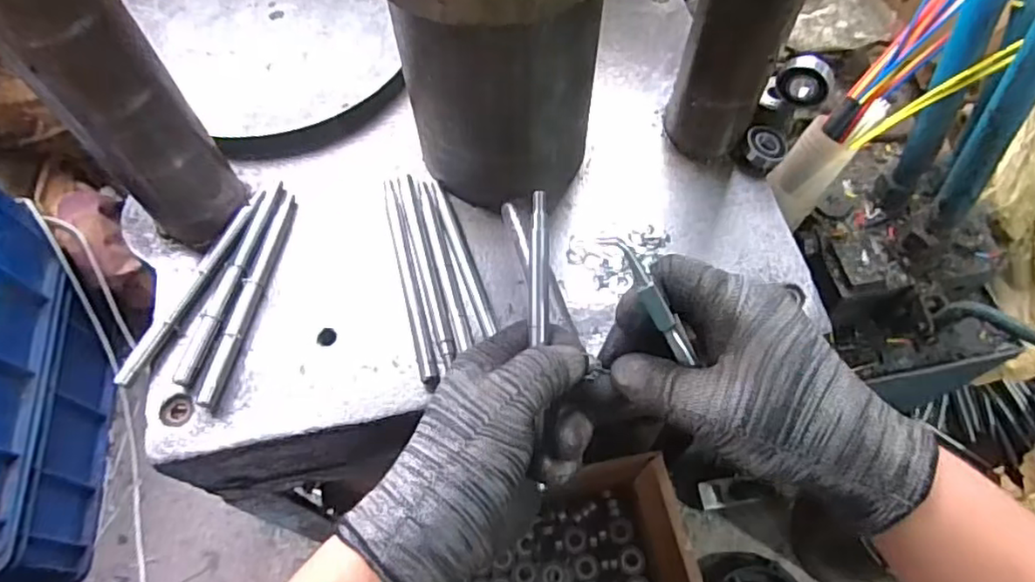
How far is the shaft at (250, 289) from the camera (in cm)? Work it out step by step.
Edges: (294, 196), (202, 410)
True size ≈ 16.2 cm
Size in the image = √((294 − 202)² + (410 − 196)²) = 233 px
Focal length ≈ 640 px
Depth = focal length × true size / size in the image = 640 × 16.2 / 233 = 44.5 cm
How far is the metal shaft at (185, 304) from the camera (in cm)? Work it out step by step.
Edges: (263, 192), (120, 386)
True size ≈ 16.7 cm
Size in the image = √((263 − 120)² + (386 − 192)²) = 241 px
Depth = focal length × true size / size in the image = 640 × 16.7 / 241 = 44.3 cm
